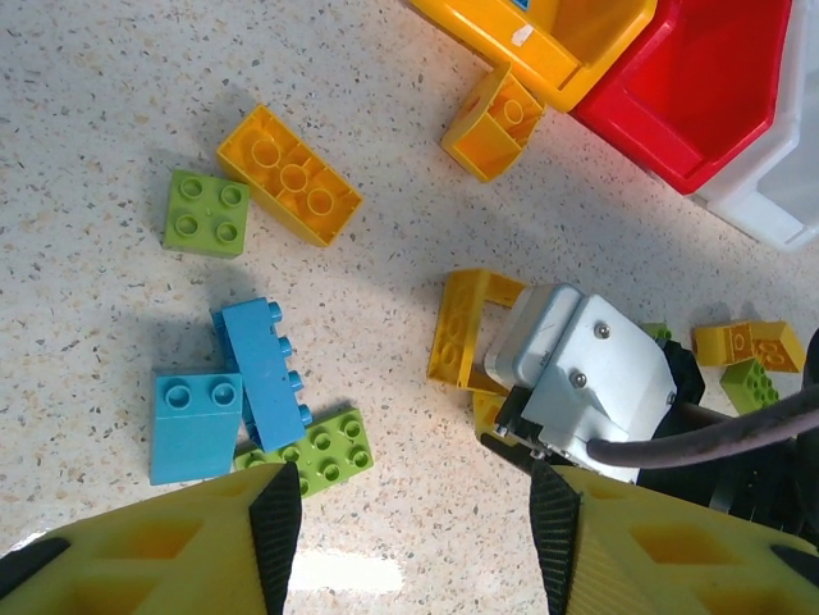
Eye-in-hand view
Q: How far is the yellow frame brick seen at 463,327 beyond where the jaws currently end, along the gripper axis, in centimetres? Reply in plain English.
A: Measured along the approach axis, the fingertips are short of the yellow frame brick seen at 463,327 by 16.1 cm.
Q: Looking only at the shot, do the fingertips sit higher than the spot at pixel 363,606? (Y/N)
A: Y.
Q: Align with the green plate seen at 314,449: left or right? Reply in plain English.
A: To reach the green plate seen at 314,449, the hand has to go left.
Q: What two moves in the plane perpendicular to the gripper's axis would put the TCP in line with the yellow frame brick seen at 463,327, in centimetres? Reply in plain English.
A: The in-plane displacement from the gripper axis to the yellow frame brick seen at 463,327 amounts to 2.4 cm right and 5.6 cm down.
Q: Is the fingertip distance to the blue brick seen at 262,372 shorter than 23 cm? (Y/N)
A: Y
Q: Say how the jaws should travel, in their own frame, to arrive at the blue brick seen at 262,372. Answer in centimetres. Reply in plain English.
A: The TCP reaches the blue brick seen at 262,372 after a tool-frame translation of 6.4 cm left, 4.6 cm down and 10.5 cm forward.
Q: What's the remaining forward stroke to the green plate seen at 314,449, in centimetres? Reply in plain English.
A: Ignoring sideways offset, the green plate seen at 314,449 is ahead of the fingertips along the approach axis by 11.4 cm.
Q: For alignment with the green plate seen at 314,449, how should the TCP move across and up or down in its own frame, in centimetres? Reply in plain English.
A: The sideways and vertical offset from the gripper's axis to the green plate seen at 314,449 is 4.9 cm left and 9.7 cm down.
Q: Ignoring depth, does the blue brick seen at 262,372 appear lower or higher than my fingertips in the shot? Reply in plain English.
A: In the shot, the blue brick seen at 262,372 appears higher than the fingertips.
